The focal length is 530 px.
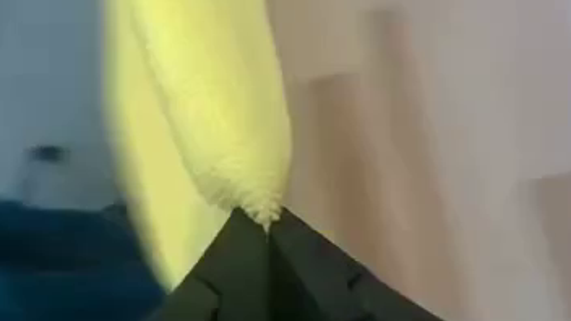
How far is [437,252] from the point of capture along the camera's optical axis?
254 mm

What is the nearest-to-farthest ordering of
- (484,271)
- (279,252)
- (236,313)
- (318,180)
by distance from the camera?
(236,313)
(279,252)
(484,271)
(318,180)

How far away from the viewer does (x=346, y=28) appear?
0.964 feet

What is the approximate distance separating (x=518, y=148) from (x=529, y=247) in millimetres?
43

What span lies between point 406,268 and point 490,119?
7.9cm

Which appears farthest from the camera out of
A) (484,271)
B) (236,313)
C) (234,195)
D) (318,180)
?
(318,180)

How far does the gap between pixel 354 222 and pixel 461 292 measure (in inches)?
2.23

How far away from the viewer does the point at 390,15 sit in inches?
11.17

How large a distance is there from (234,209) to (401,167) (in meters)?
0.18

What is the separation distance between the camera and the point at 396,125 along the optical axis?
0.27 m

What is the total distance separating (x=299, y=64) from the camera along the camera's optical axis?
30.2cm

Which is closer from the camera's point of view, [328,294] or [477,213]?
[328,294]

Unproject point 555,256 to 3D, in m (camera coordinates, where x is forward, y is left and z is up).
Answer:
(0.235, -0.109, -0.039)

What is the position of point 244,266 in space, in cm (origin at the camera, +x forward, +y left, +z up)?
(7.7, 0.6, -1.5)

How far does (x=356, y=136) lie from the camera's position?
281 millimetres

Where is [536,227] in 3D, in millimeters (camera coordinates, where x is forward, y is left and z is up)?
(239, -104, -28)

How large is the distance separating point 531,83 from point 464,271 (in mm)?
89

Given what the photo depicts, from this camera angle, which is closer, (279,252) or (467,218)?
(279,252)

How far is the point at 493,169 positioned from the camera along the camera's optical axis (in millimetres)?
250

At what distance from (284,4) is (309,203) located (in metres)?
0.12

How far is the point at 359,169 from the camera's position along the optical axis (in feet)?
0.91

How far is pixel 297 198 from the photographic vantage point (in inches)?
11.36

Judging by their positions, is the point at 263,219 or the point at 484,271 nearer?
the point at 263,219
